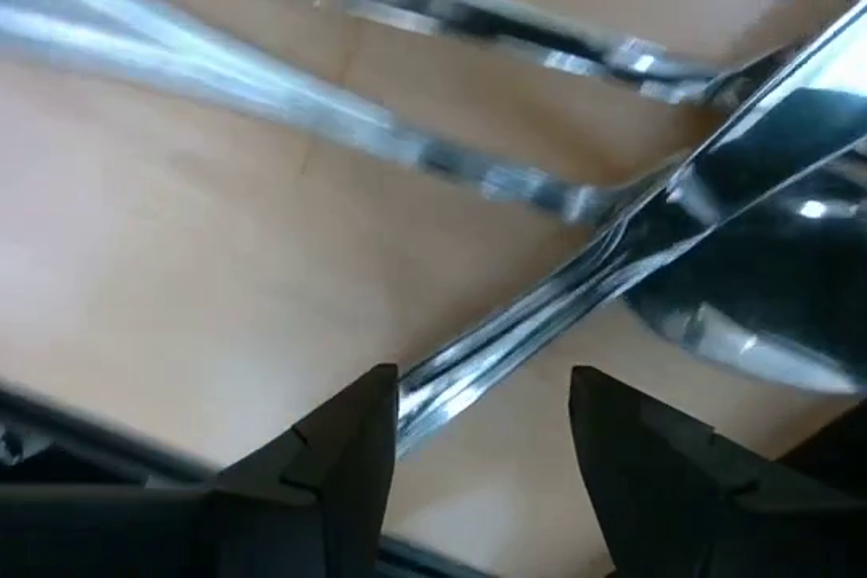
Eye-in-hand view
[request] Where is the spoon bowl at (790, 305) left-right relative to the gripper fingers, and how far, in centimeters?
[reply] right: 5.8
